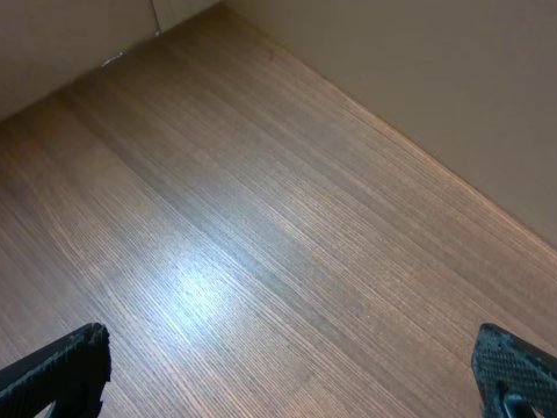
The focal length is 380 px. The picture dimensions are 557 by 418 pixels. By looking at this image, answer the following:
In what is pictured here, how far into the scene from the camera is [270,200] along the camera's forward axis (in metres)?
0.434

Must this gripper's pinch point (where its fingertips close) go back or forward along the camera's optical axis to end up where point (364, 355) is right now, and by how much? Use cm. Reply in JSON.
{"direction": "forward", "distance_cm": 25.8}

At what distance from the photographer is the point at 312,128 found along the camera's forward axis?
1.585 feet

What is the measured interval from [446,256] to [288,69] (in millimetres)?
329

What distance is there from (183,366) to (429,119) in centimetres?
36.8

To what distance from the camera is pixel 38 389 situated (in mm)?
72

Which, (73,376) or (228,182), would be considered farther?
(228,182)

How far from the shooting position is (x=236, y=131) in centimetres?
48.1

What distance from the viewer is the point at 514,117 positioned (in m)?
0.342

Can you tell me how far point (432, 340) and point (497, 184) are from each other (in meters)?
0.189

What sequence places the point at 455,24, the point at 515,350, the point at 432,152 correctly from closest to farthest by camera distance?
the point at 515,350 → the point at 455,24 → the point at 432,152

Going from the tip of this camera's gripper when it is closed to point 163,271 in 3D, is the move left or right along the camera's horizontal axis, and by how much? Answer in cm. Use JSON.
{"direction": "left", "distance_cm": 12.2}

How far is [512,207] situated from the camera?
1.350 feet

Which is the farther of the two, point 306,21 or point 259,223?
point 306,21

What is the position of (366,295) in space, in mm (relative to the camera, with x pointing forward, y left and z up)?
(381, -90, -88)

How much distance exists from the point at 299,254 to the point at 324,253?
0.086 ft

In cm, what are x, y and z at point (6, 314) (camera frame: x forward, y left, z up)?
(37.5, 26.5, -10.2)

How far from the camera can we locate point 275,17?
52.0cm

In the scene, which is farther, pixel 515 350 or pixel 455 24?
pixel 455 24

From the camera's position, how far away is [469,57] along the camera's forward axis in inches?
13.39

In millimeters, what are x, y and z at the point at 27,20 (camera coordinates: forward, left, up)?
(439, 286, 215)

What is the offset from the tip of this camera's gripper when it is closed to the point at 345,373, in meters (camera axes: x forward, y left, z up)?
(0.252, -0.059, -0.119)

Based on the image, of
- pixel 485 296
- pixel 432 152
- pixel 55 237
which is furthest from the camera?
pixel 432 152

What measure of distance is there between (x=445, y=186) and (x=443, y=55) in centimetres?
15.3

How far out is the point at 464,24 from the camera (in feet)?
1.067

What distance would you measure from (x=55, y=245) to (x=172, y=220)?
124 millimetres

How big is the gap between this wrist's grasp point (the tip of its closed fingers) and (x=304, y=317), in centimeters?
28.7
